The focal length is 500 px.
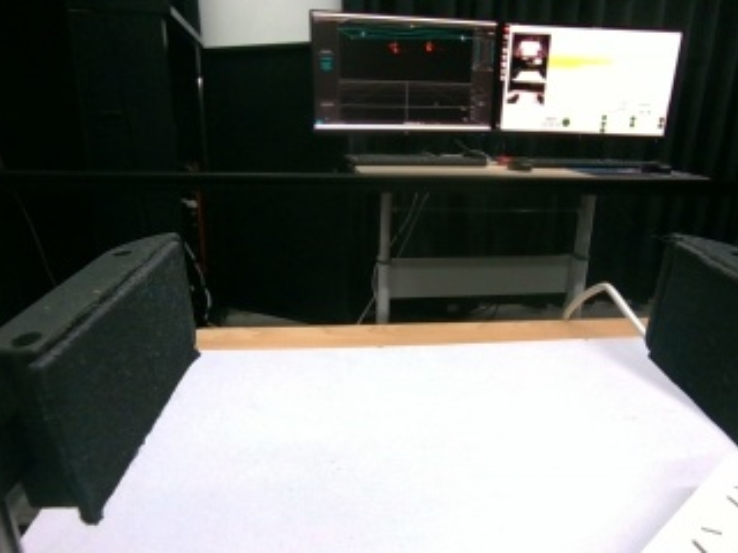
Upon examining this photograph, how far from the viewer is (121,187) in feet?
3.54

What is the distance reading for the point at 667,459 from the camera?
0.30 m

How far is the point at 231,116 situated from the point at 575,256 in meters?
1.45

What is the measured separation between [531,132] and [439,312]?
0.86 m

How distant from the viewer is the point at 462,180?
117.9 cm

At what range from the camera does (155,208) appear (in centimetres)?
140.1

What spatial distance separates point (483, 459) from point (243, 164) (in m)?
1.88

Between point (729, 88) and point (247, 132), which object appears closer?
point (247, 132)

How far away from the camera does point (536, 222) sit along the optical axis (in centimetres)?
221.2

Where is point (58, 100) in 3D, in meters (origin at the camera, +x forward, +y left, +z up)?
(1.133, 0.699, 0.398)

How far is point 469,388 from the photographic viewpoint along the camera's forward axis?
0.38 meters

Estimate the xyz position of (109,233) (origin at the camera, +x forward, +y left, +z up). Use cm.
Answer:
(139.0, 71.5, 11.8)

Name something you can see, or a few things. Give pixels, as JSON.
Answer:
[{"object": "desk", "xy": [494, 173]}]

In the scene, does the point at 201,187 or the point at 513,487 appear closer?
the point at 513,487

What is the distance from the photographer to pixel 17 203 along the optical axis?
116.7 cm

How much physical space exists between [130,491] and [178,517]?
0.115 feet

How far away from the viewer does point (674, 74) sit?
5.726 feet

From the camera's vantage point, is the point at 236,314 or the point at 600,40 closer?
the point at 600,40
